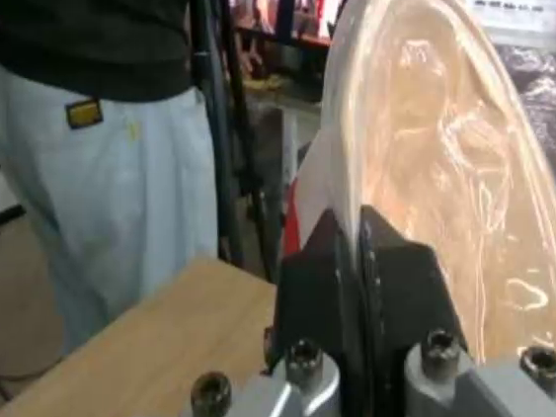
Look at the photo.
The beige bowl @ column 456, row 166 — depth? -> 0.200 meters.
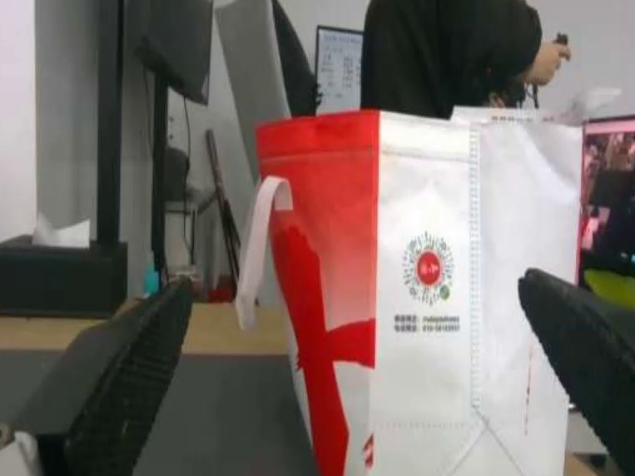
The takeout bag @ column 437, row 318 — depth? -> 0.327 meters.
